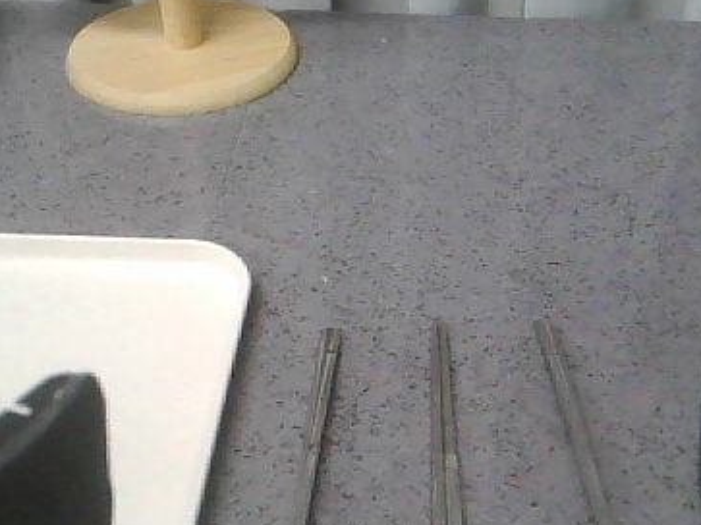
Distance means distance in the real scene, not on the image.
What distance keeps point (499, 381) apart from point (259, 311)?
11.4 centimetres

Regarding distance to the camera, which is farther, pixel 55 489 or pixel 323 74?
pixel 323 74

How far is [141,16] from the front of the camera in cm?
65.4

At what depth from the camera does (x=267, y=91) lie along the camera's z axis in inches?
23.60

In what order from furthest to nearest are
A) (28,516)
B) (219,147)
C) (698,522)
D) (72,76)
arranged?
(72,76) > (219,147) > (698,522) > (28,516)

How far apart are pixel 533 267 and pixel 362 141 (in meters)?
0.14

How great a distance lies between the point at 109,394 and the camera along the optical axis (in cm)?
40.6

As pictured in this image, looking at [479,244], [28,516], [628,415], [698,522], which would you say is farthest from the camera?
[479,244]

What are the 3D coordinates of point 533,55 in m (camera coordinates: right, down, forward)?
(0.126, -0.142, 0.638)

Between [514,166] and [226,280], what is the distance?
0.18 metres

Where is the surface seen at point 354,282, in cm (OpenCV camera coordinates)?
(0.2, 1.0, 45.9)

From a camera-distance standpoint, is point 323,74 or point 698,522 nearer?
point 698,522

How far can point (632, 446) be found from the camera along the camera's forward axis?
0.38 meters

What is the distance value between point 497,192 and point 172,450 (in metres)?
0.23

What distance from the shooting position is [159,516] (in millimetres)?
361

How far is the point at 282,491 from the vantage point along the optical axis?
1.213ft

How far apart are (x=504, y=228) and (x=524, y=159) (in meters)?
0.07

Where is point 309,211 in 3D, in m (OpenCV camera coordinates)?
(-0.021, -0.027, 0.504)

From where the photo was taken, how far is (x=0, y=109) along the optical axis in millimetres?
582

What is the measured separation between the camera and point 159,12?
2.168ft

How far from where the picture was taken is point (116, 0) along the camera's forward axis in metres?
0.71

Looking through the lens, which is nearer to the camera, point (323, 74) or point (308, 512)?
point (308, 512)

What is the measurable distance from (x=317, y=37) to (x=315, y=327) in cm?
29.1
